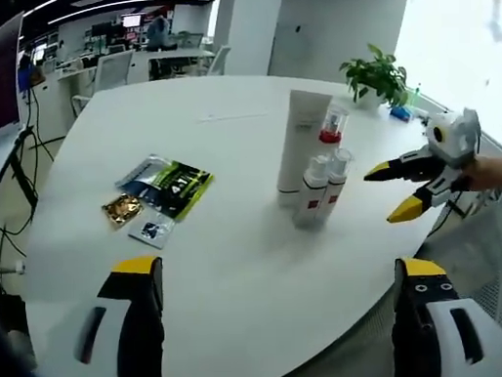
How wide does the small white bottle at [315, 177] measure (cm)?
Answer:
3.2 cm
